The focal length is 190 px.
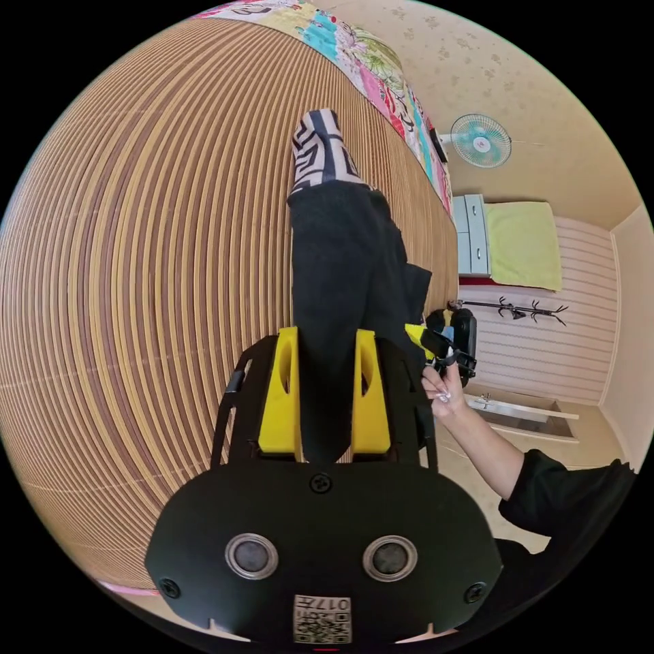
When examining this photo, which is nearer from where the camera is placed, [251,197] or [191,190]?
[191,190]

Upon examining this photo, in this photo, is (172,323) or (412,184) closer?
(172,323)

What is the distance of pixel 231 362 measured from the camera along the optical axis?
14.5 cm

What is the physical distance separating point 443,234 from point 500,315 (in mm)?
1688

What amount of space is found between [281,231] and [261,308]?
0.07 m

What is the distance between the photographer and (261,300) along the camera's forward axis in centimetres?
15.8

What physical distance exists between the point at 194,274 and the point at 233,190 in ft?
0.25

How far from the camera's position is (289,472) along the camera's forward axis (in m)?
0.05

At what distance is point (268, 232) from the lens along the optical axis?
0.15m

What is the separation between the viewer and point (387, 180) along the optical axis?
0.31 metres

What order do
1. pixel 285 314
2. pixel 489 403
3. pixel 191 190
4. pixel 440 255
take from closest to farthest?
pixel 191 190 → pixel 285 314 → pixel 440 255 → pixel 489 403

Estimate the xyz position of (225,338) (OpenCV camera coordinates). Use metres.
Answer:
(-0.083, 0.003, 0.139)

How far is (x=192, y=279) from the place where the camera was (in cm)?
11.3

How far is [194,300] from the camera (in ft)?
0.38

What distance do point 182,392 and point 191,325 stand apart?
0.167 feet

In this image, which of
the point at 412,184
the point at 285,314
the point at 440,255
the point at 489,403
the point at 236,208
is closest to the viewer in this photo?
the point at 236,208

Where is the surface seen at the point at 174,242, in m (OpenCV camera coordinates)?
(-0.108, -0.063, 0.096)

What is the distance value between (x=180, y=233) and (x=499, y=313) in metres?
2.53

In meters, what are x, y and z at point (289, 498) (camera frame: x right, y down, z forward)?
(-0.012, 0.047, 0.042)

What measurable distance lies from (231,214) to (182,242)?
45mm

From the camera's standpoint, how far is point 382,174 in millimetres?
291

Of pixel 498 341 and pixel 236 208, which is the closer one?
pixel 236 208

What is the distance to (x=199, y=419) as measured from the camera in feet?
0.41
